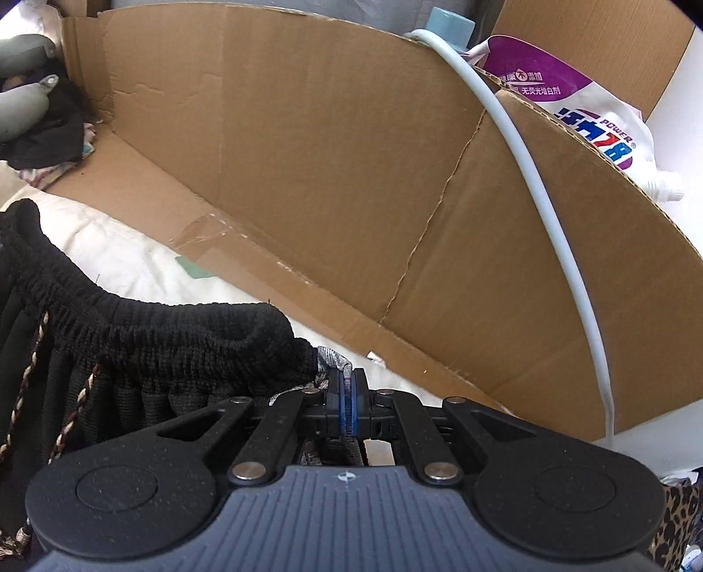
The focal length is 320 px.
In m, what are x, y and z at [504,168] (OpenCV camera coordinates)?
(0.079, -0.065, 0.142)

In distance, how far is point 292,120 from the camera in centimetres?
21.5

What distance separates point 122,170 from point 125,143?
0.08 m

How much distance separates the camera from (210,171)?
0.32 metres

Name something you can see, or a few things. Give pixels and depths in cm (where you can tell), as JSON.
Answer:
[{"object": "detergent pouch", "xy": [585, 115], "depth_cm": 14.5}, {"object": "white cable", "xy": [542, 200]}, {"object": "black shorts", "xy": [176, 343], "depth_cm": 14.1}]

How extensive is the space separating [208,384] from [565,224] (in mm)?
192

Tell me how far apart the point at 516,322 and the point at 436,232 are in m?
0.08

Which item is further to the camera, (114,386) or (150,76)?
(150,76)

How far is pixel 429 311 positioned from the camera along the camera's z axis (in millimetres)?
250

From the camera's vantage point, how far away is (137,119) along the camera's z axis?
340mm

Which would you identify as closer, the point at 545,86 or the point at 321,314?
the point at 545,86

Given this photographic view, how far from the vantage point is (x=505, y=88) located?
12.1 cm

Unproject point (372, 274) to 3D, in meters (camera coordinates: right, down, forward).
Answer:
(0.021, -0.018, 0.265)

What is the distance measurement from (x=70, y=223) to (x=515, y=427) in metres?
0.42

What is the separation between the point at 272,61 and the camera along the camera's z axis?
7.45 inches

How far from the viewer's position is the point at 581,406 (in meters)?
0.20

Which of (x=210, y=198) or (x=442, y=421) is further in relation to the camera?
(x=210, y=198)

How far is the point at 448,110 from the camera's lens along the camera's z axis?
0.14 metres
